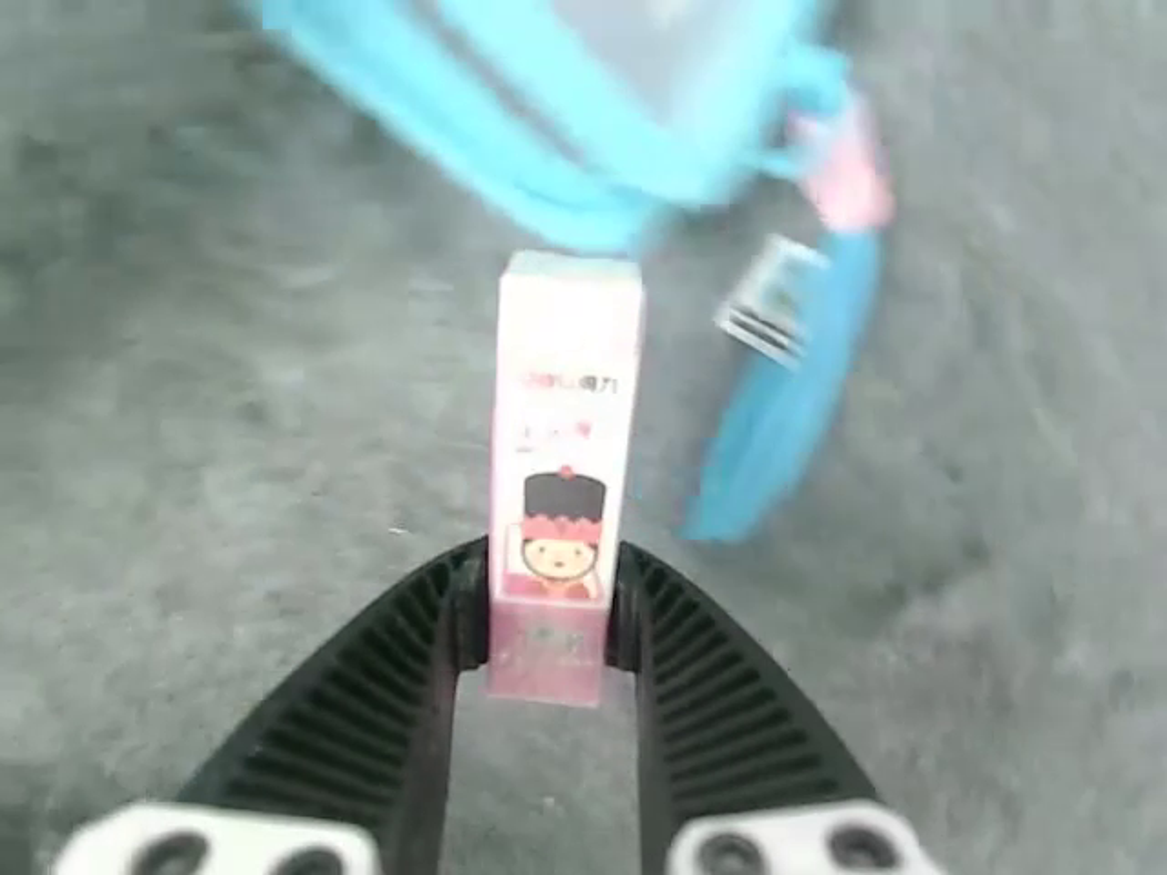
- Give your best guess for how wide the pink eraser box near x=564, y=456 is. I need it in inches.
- About 0.7 inches
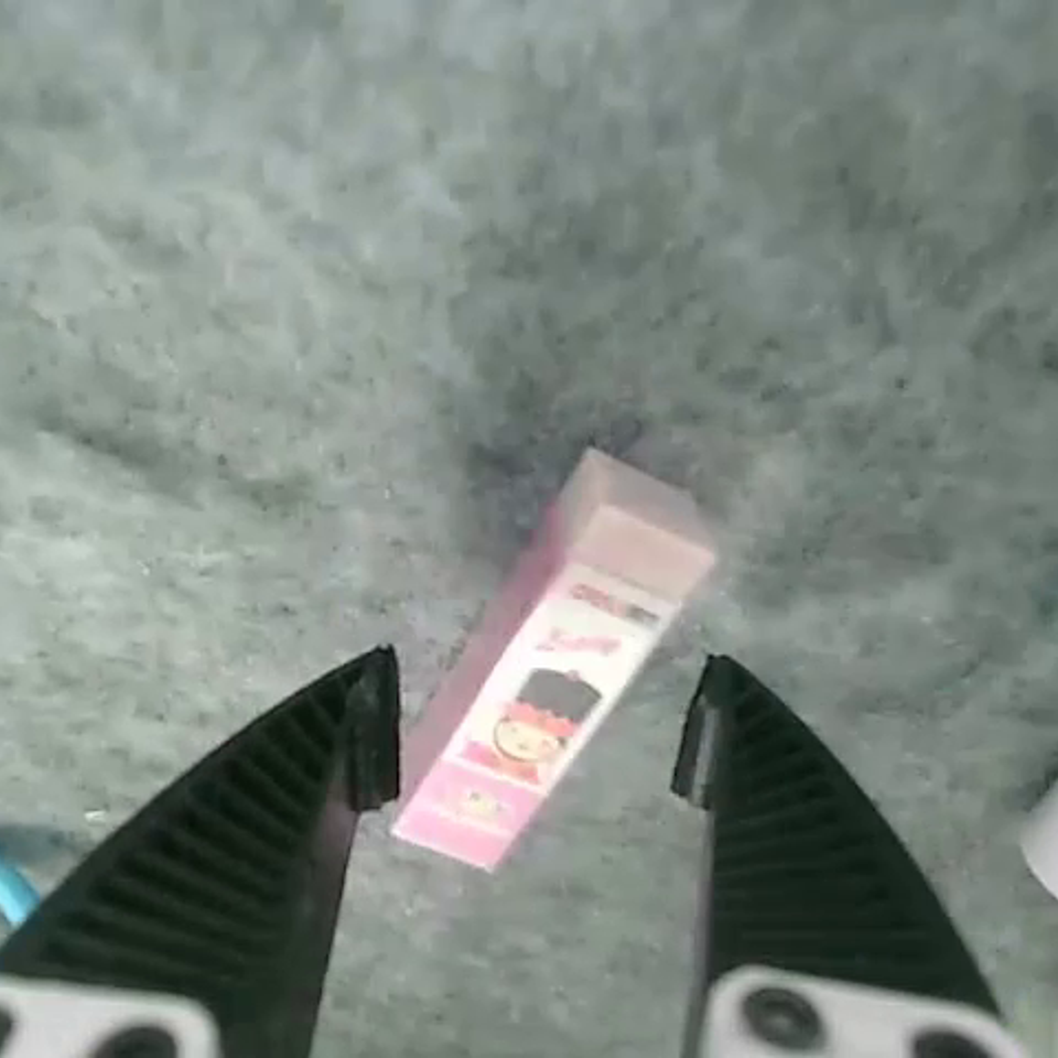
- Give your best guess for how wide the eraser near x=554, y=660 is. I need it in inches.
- About 0.9 inches
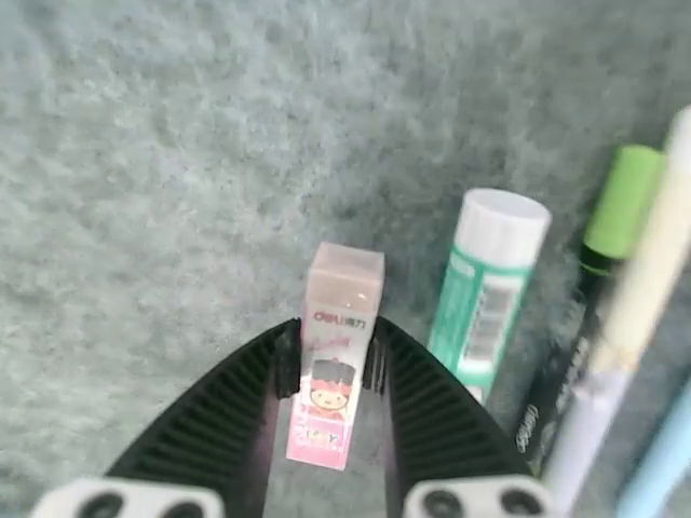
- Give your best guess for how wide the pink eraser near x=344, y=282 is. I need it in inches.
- About 0.6 inches
